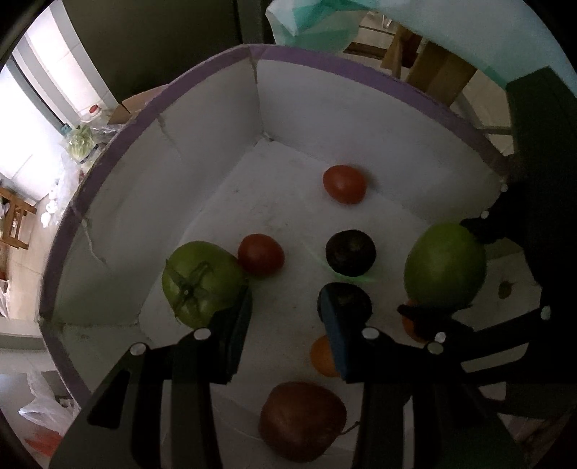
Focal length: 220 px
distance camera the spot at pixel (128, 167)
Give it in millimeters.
Looks like 118 mm.
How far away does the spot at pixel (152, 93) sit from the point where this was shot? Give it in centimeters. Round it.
Somewhere near 59 cm.
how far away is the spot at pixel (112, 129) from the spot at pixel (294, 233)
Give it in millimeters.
797 mm
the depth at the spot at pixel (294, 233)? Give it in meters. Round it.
Approximately 0.20 m.
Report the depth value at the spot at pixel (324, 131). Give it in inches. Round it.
Close to 7 in.
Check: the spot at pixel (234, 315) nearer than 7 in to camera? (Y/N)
Y
